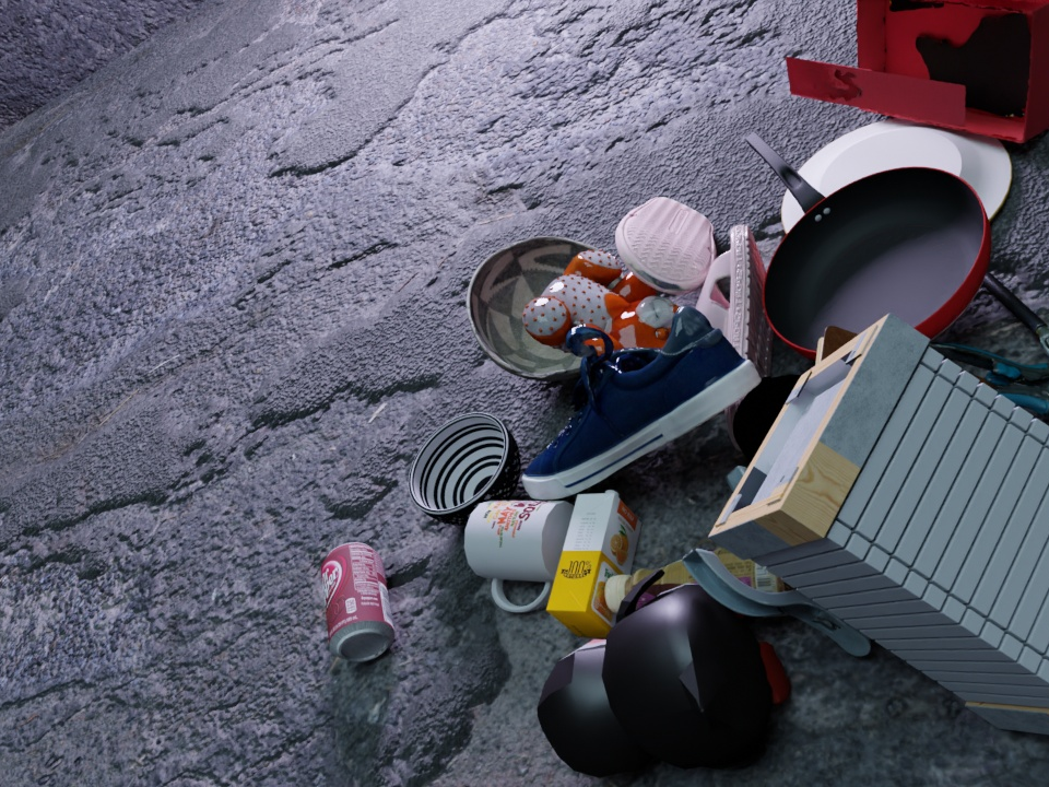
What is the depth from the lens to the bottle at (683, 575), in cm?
84.5
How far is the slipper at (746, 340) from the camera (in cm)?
96.8
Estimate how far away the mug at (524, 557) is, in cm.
95.2
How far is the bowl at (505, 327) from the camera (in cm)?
110.0
